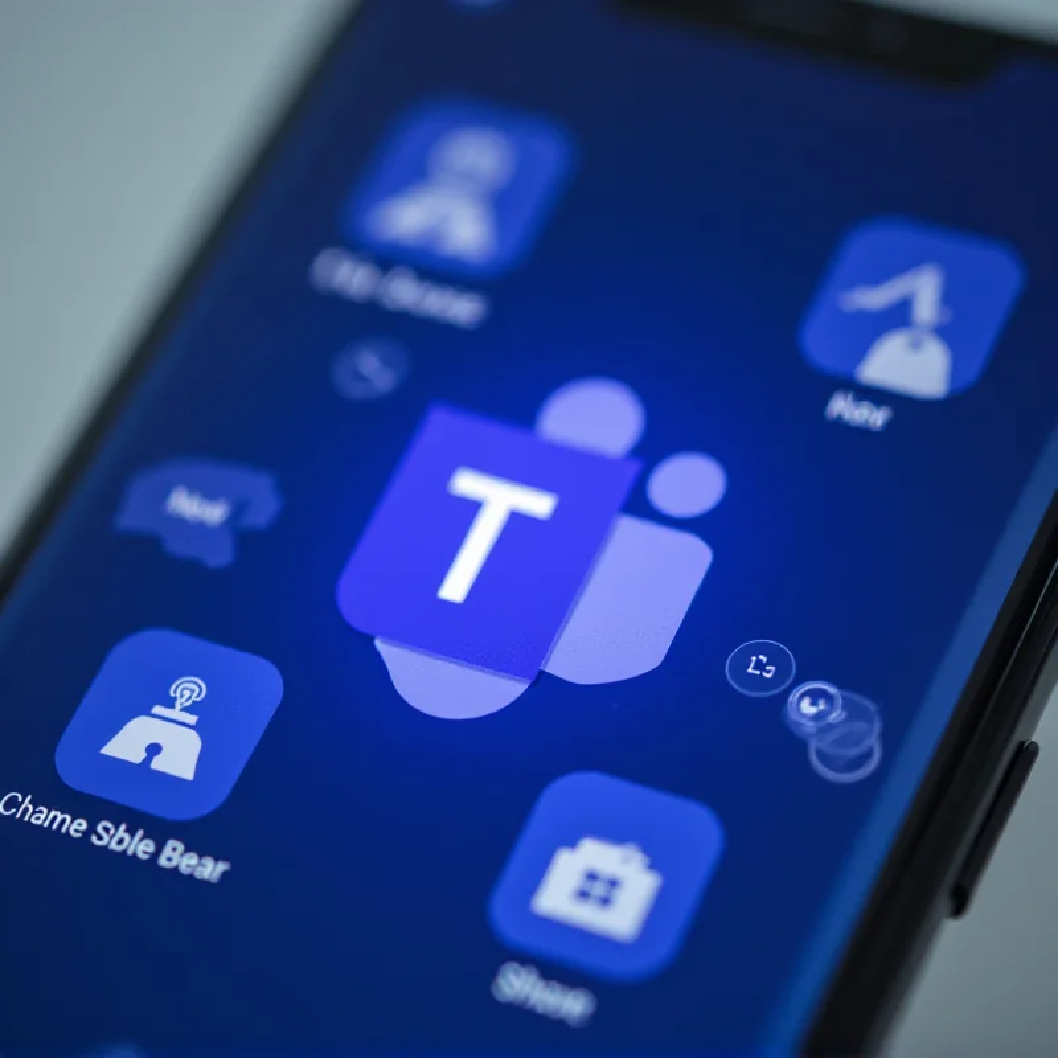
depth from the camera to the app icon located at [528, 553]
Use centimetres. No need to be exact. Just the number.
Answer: 19
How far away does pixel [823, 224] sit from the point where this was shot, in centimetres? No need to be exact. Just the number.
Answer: 20
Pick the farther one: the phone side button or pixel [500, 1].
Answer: pixel [500, 1]
